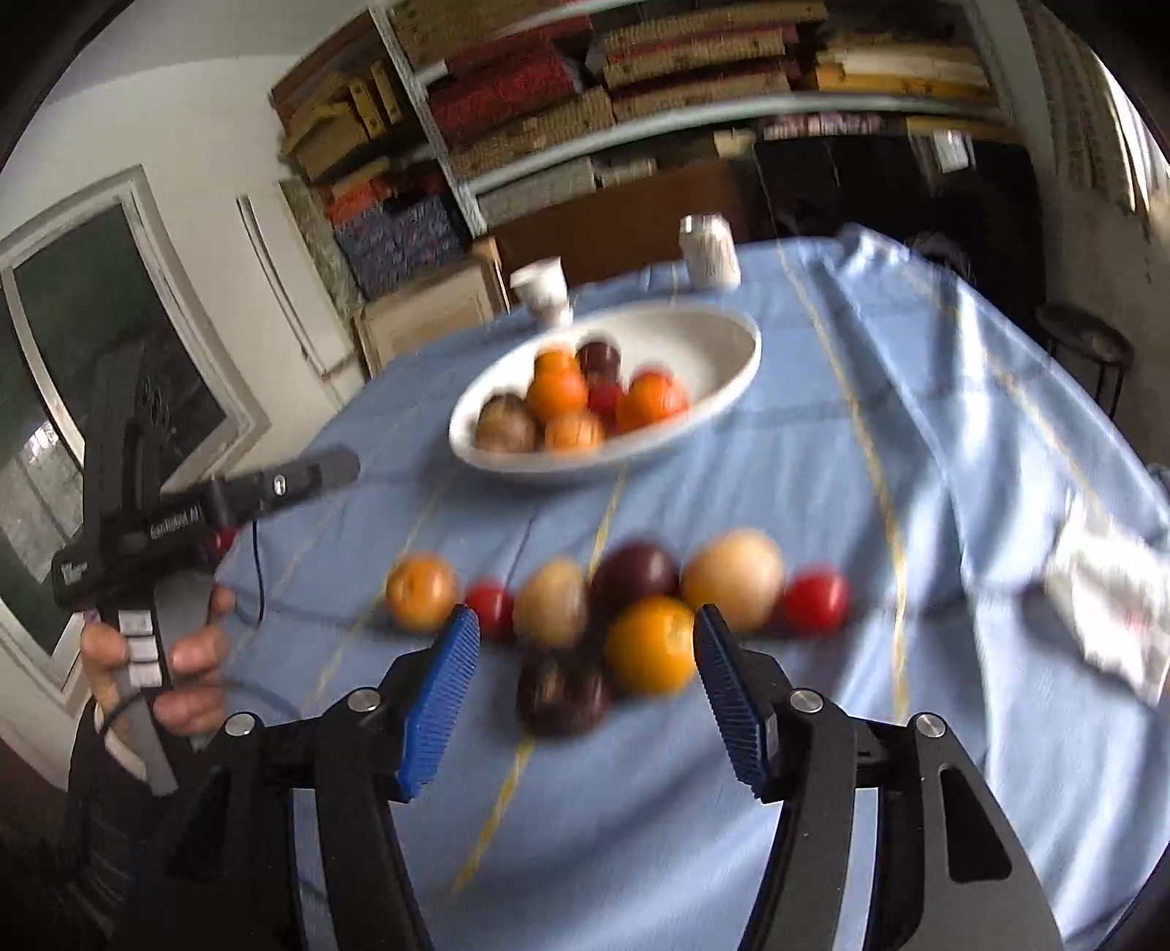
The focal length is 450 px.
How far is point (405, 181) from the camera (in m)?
1.43
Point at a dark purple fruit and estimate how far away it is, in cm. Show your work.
Location: (640, 569)
Edge pixels: (591, 588), (675, 561)
Size in pixels = sqrt((675 - 591)^2 + (588 - 561)^2) = 88 px
Real size ≈ 3.9 cm
Distance from the camera = focal length * real size / size in pixels = 450 * 3.9 / 88 = 19.9 cm
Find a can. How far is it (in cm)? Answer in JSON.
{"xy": [704, 235], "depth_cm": 45.3}
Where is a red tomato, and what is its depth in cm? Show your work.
Location: (489, 599)
Edge pixels: (478, 581), (510, 642)
Size in pixels = sqrt((510 - 478)^2 + (642 - 581)^2) = 69 px
Real size ≈ 3.5 cm
Distance from the camera = focal length * real size / size in pixels = 450 * 3.5 / 69 = 22.8 cm
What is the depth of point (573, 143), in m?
1.04
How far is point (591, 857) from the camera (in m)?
0.12
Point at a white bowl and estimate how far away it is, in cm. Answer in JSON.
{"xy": [708, 348], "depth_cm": 36.2}
